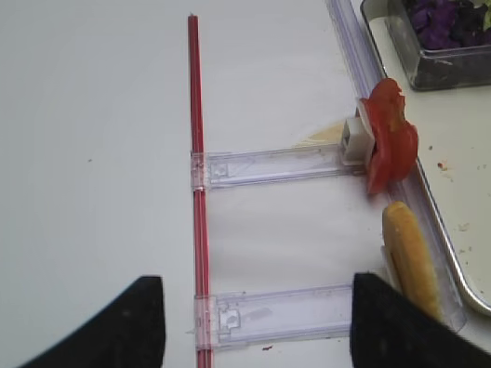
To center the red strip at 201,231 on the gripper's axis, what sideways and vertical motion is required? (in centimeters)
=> Move the gripper 4.3 cm left and 8.9 cm down.
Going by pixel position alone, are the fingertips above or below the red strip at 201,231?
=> In the frame, the fingertips are below the red strip at 201,231.
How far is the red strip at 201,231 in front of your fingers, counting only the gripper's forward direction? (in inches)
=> 9.3 in from the fingertips.
